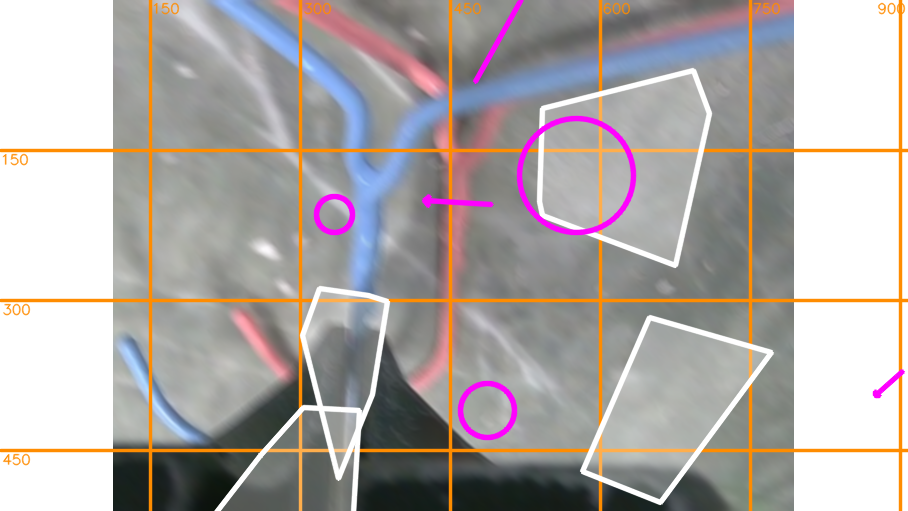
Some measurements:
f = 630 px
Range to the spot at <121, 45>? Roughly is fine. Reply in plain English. It's roughly 12 cm from the lens.
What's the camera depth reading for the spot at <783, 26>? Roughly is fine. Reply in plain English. Depth: 12 cm.
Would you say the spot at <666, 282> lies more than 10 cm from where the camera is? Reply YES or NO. YES.
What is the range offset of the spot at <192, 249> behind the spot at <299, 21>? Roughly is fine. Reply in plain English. 4 cm farther.
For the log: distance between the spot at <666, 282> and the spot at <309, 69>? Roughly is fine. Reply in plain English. 10 cm
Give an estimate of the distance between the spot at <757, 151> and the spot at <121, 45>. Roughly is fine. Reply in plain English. About 14 cm.
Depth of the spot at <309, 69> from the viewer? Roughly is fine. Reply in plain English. Maybe 12 cm.
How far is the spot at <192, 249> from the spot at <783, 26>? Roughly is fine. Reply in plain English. Somewhere around 14 cm.
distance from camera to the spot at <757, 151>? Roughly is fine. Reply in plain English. Roughly 14 cm.
